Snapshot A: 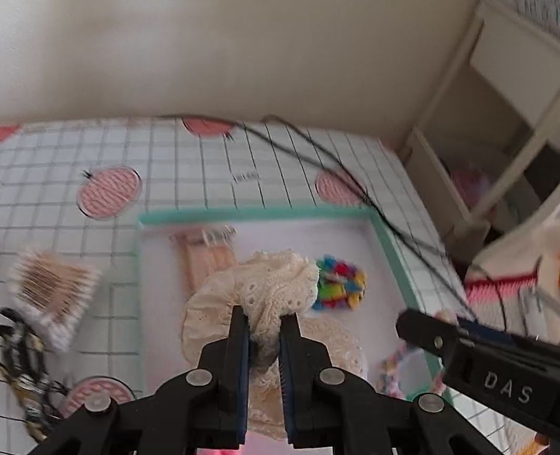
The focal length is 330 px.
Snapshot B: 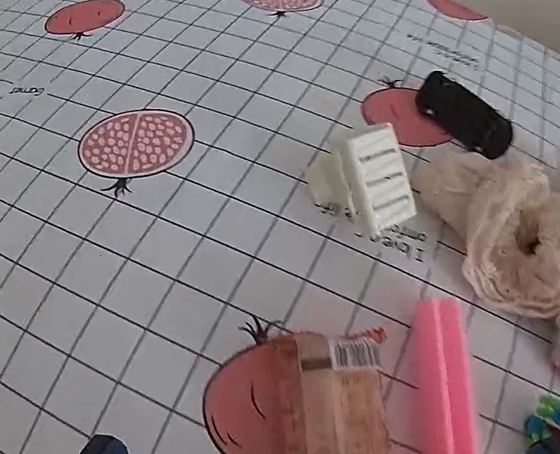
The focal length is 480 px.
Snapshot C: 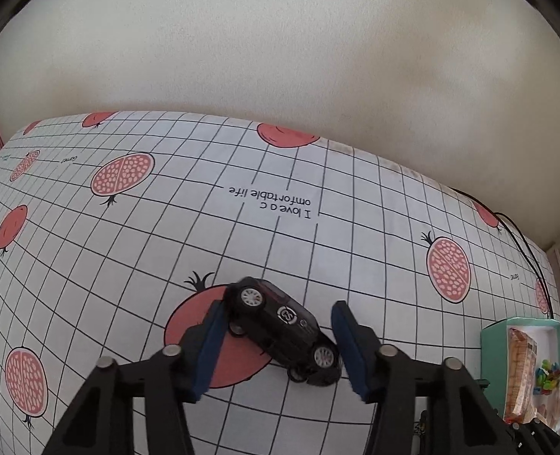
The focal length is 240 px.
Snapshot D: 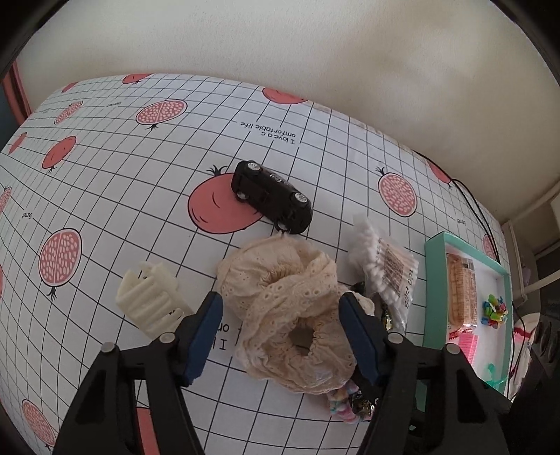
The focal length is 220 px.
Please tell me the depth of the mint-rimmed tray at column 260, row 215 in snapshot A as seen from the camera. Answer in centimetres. 28.8cm.
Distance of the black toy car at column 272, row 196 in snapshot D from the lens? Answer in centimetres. 15.8cm.
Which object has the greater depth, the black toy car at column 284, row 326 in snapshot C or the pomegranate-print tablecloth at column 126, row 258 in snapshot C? The pomegranate-print tablecloth.
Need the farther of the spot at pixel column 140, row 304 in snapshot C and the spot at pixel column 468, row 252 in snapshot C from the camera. The spot at pixel column 468, row 252 in snapshot C.
